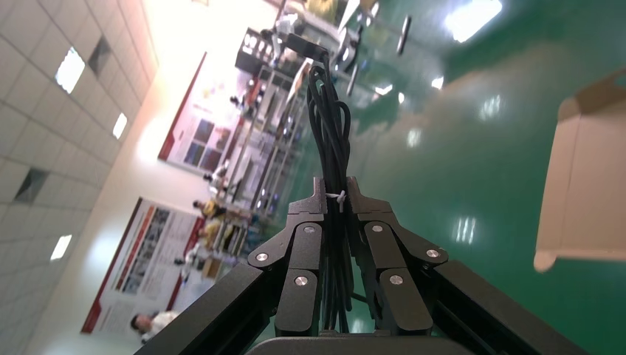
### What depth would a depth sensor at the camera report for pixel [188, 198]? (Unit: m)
5.24

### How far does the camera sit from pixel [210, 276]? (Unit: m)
4.83

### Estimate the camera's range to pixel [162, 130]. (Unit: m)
5.28

